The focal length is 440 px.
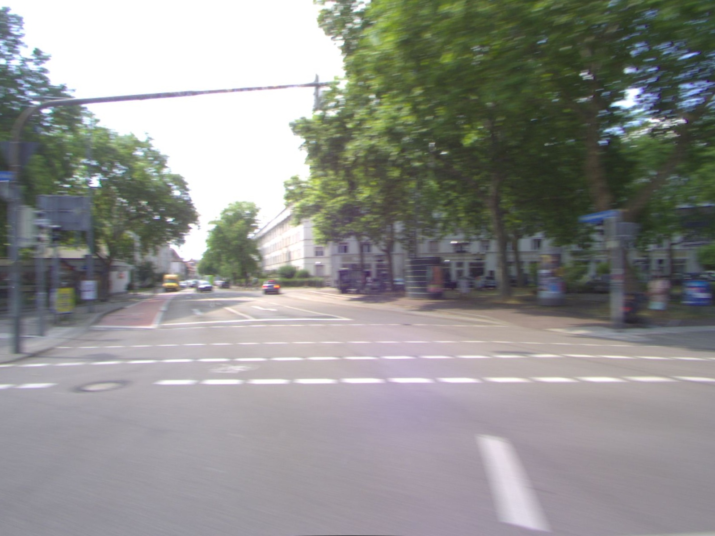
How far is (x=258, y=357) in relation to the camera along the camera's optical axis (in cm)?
869

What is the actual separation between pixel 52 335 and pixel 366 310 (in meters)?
14.3

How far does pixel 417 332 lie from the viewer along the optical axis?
12405 millimetres

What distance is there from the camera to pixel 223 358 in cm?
855

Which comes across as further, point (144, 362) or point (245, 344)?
point (245, 344)

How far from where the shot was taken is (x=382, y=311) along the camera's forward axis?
23.5m

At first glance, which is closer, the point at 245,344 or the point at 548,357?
the point at 548,357

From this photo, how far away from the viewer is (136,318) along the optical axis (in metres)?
18.6

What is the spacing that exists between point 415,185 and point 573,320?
2222 cm

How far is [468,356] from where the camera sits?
8.66 meters

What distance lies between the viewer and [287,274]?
71542 mm

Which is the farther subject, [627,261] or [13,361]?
[627,261]

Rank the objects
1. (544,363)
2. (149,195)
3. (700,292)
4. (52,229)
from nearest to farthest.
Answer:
(544,363) → (52,229) → (700,292) → (149,195)

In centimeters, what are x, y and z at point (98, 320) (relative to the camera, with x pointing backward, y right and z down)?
(-1712, -1026, 198)

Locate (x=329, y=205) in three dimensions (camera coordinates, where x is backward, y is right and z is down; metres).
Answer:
(-35.30, -2.29, -4.80)

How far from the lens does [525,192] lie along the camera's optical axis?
28.7m

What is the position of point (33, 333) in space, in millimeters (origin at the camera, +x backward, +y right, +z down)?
(-12924, -9751, 1888)

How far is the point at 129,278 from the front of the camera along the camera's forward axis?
63.6 m

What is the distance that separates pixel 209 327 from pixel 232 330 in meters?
1.45

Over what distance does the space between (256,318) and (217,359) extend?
891 centimetres

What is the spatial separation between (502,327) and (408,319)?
3944mm

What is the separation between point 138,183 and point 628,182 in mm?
40182

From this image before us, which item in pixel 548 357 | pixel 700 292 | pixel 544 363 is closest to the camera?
pixel 544 363
